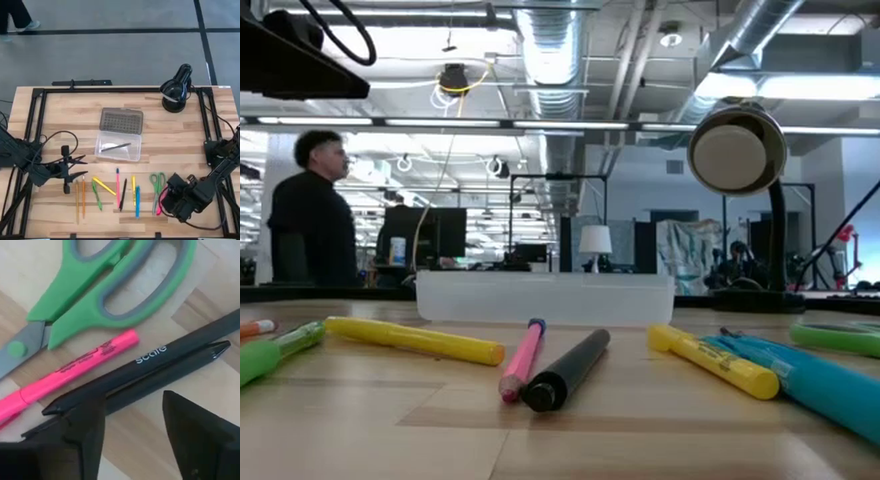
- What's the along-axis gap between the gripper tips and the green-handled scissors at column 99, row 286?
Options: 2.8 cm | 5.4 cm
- 2.8 cm
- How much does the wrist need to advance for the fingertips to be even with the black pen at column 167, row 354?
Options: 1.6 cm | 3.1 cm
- 1.6 cm
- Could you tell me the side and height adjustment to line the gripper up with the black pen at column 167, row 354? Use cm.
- Right: 1.8 cm / up: 1.8 cm
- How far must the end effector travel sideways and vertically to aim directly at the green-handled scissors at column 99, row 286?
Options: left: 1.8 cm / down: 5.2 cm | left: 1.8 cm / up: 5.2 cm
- left: 1.8 cm / up: 5.2 cm
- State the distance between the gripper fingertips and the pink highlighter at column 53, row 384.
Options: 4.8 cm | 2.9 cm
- 4.8 cm
